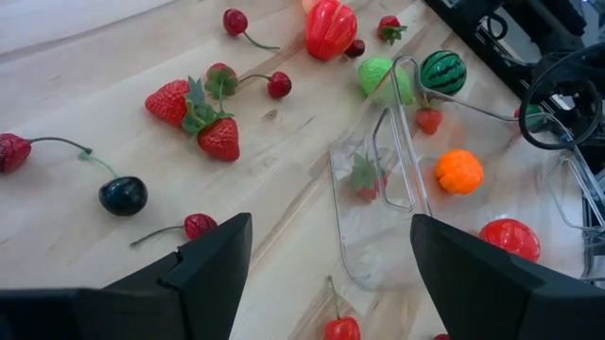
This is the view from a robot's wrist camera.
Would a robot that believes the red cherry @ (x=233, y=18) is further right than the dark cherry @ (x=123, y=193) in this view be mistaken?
No
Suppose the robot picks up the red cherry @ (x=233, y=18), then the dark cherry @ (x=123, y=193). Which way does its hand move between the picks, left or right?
Left
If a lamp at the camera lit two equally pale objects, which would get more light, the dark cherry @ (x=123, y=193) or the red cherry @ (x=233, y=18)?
The dark cherry
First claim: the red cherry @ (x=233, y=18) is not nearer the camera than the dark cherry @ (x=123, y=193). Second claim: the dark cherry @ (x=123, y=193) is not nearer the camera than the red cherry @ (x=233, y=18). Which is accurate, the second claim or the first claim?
The first claim
